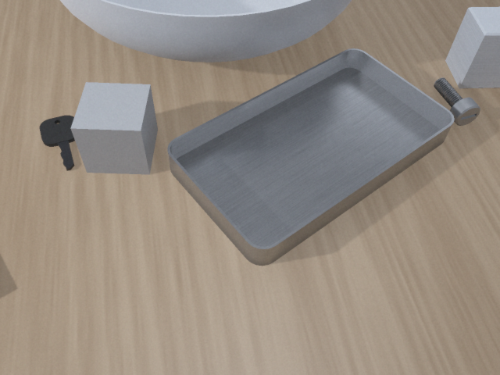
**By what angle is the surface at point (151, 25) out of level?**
87 deg

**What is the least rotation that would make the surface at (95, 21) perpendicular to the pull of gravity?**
75 deg

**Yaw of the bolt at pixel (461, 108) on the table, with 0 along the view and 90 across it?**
22 deg

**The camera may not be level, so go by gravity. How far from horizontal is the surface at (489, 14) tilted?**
0 deg

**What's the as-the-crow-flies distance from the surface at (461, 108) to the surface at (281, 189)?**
6 inches

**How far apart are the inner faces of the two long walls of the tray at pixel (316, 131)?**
4 inches

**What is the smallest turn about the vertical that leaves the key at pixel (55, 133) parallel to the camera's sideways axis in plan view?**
68 deg

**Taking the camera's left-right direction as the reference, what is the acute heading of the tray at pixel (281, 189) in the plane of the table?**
38 deg

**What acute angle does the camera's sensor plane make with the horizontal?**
37 deg

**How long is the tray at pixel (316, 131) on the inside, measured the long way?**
7 inches

